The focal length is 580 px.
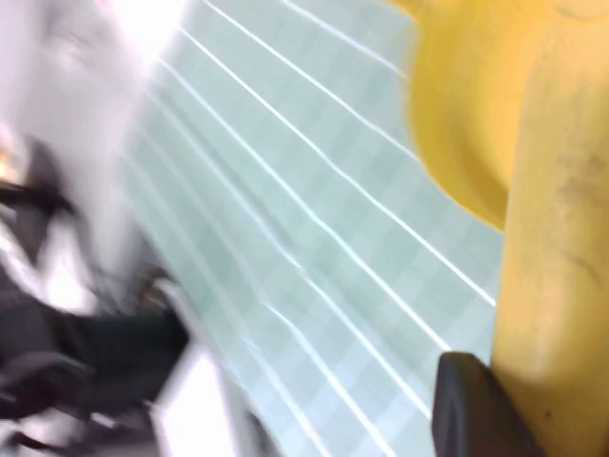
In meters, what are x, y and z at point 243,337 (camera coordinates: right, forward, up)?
(-0.049, 0.472, -0.079)

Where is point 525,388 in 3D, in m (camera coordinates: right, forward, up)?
(0.034, 0.089, -0.023)

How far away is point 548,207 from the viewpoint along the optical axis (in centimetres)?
8.2

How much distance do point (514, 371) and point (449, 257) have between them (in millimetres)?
255

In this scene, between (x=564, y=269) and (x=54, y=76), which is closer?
(x=564, y=269)

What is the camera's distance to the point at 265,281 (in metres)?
0.457

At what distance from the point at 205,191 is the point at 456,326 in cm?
28.1

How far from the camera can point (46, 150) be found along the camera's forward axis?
81.9 cm

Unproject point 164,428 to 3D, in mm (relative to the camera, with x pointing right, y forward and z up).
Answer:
(-131, 550, -178)

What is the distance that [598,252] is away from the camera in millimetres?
79

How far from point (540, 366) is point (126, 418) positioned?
1.801 feet

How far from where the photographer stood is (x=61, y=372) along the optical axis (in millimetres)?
471

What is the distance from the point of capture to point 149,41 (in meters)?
0.625

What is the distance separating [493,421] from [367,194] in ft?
1.003

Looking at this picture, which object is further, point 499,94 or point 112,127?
point 112,127

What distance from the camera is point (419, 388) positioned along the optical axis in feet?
1.137

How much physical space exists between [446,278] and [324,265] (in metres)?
0.101

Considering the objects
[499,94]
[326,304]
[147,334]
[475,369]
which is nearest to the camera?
[475,369]

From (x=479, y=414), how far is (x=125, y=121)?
2.061ft

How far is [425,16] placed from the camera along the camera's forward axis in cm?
32.3

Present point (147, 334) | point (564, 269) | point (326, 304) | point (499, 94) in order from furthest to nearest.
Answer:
point (147, 334)
point (326, 304)
point (499, 94)
point (564, 269)

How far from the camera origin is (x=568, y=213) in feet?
0.264

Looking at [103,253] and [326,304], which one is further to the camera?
[103,253]
